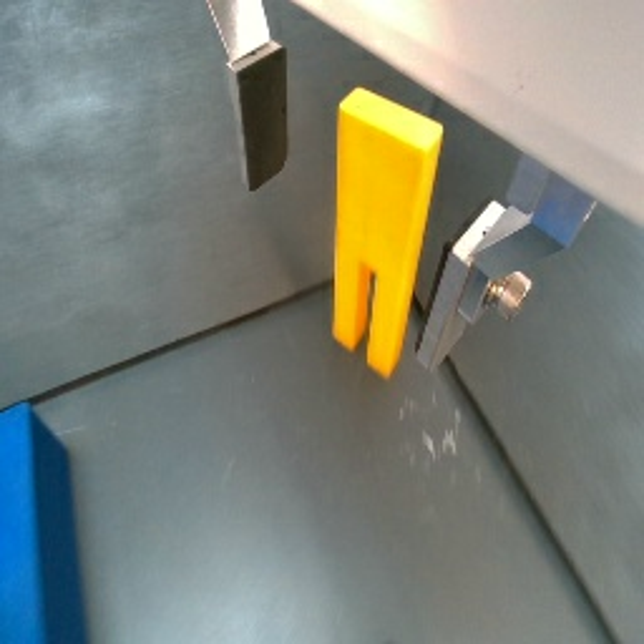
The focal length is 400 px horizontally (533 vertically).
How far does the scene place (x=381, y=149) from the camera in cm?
20.6

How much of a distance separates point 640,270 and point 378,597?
21.4 centimetres

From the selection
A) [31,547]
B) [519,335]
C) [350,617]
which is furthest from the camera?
[519,335]

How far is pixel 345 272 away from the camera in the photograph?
0.275 metres

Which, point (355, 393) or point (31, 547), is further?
point (355, 393)

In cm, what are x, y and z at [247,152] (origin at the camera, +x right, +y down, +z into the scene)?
(-2.4, -4.7, 14.2)

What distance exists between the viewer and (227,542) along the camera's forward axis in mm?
249

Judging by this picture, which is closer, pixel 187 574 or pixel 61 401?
pixel 187 574

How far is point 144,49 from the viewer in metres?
0.289

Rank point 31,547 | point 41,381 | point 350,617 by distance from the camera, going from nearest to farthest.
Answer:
point 31,547 < point 350,617 < point 41,381

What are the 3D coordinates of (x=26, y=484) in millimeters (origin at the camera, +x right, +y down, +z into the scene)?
(-160, 67, 217)

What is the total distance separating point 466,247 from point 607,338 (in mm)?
193

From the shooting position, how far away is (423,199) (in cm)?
21.4

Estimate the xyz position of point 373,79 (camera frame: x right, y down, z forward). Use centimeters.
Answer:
(5.1, -15.8, 33.7)

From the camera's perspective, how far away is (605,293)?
9.54 inches

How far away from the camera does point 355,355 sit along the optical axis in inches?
12.48

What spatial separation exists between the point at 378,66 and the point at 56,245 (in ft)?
0.909

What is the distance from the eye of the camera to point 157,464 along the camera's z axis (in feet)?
0.900

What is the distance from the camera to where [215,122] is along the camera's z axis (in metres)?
0.306

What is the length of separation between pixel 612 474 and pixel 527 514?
0.174 feet

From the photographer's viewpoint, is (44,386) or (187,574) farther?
(44,386)

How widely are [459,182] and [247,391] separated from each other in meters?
0.213

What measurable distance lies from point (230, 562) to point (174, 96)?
0.252 m
